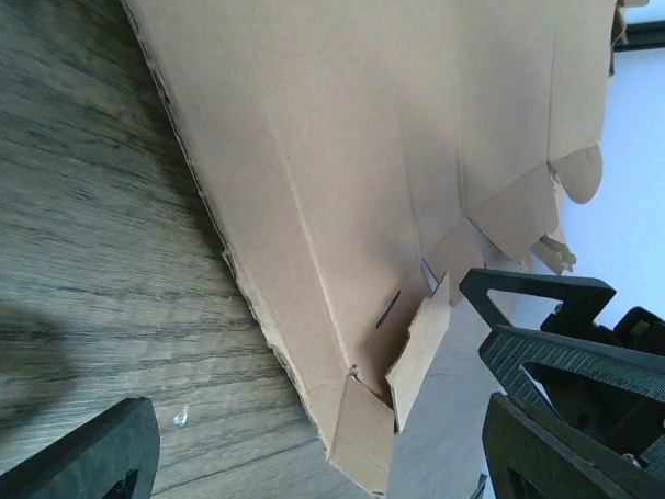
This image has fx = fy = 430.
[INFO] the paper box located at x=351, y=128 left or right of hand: right
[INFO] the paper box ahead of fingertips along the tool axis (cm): 11.5
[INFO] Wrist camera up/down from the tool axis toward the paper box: up
